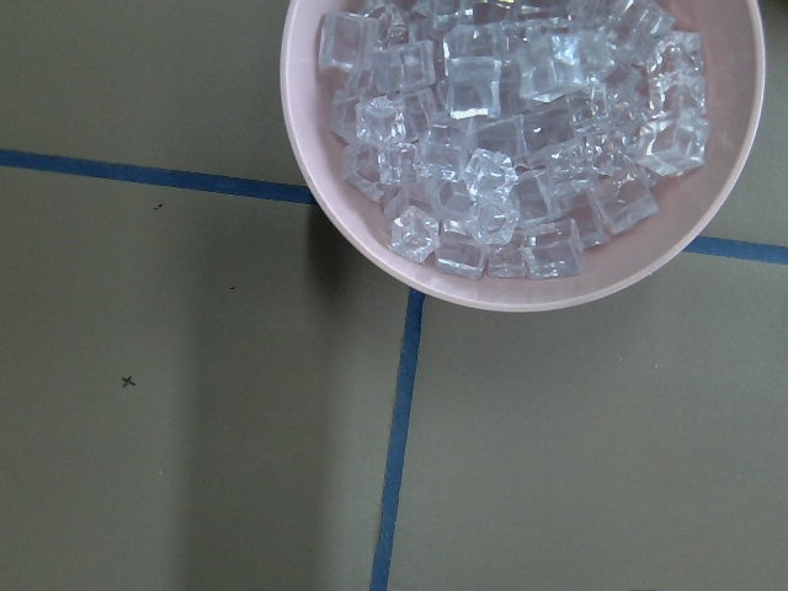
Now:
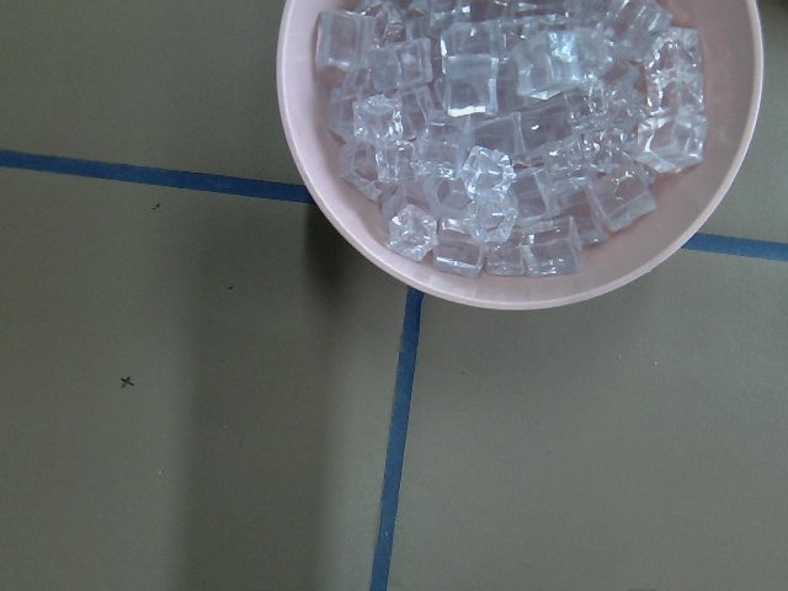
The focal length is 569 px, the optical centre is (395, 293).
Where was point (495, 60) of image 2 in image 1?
[498, 63]
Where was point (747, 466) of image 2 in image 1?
[748, 469]
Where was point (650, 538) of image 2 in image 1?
[650, 541]
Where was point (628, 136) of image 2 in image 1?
[630, 139]
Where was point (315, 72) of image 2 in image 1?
[318, 73]
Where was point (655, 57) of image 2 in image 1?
[657, 60]
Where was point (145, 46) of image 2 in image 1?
[149, 46]
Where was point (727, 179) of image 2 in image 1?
[728, 182]
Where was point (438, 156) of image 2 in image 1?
[441, 159]
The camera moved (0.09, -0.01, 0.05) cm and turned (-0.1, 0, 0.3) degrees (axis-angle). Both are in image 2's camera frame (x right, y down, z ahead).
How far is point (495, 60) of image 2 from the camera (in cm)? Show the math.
Same point in image 1: (498, 63)
Lens distortion: small
With the camera's turn undone = (498, 63) rotated by (0.1, 0, -0.3) degrees = (497, 61)
Disparity in x = 497 - 495 = 2 px, too small to triangulate
Estimated depth: about 26.7 cm
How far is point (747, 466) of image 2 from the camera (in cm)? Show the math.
Same point in image 1: (748, 469)
Lens distortion: small
With the camera's turn undone = (748, 469) rotated by (0.1, 0, -0.3) degrees = (749, 466)
Disparity in x = 749 - 747 = 2 px, too small to triangulate
Estimated depth: about 34.3 cm
